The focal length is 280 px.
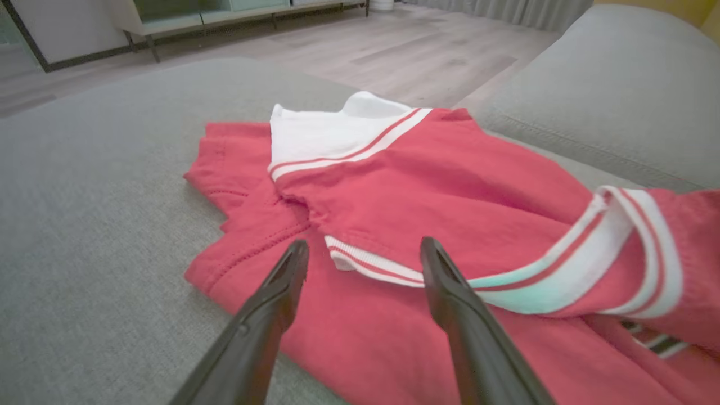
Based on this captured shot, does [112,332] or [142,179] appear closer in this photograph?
[112,332]

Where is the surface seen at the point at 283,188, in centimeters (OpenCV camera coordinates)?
(-4.6, -2.2, 16.5)

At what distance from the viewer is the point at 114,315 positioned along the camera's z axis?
132mm

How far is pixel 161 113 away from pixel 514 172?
1.062 ft

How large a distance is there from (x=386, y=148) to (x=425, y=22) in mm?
3017

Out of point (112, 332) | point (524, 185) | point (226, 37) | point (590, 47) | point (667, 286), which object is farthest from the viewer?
point (226, 37)

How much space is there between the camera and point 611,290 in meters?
0.109

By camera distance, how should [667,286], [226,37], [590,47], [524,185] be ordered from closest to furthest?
1. [667,286]
2. [524,185]
3. [590,47]
4. [226,37]

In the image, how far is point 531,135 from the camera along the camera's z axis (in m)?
0.402

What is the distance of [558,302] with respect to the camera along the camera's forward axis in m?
0.112

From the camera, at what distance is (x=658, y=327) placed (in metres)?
0.106

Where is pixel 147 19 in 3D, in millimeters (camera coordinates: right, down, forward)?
(-1168, -1128, 1449)

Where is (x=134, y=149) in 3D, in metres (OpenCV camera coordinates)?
(-0.191, -0.064, 0.229)

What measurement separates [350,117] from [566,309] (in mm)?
217

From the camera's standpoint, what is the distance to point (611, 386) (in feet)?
0.316

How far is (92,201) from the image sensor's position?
186mm

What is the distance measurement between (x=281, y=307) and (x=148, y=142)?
9.55 inches

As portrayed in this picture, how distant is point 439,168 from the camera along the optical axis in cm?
17.6

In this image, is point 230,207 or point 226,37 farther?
point 226,37

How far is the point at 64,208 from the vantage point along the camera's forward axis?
0.183 m

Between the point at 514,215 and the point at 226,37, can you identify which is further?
the point at 226,37

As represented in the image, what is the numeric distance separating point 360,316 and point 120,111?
1.121 ft

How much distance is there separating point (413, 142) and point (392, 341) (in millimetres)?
145
